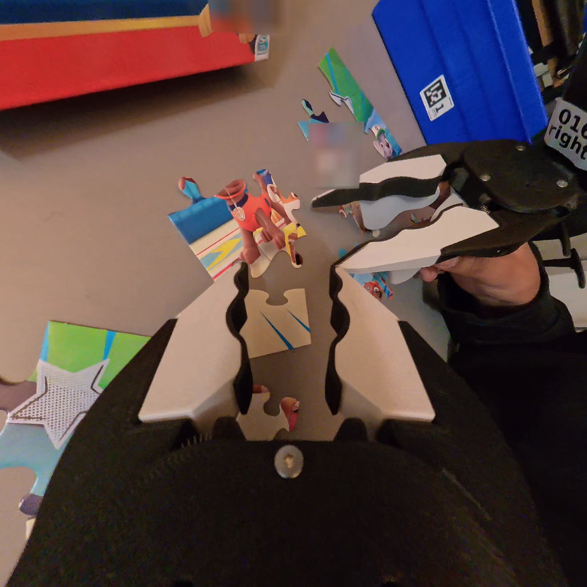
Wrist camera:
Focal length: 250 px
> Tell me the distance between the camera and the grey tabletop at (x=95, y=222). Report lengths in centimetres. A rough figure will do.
It's 12 cm away.
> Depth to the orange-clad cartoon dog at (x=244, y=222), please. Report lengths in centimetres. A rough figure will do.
Roughly 17 cm from the viewpoint.
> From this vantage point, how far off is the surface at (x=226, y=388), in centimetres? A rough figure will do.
About 7 cm from the camera.
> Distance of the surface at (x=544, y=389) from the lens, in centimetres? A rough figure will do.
It's roughly 23 cm from the lens.
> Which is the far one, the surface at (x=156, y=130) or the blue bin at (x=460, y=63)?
It would be the blue bin at (x=460, y=63).
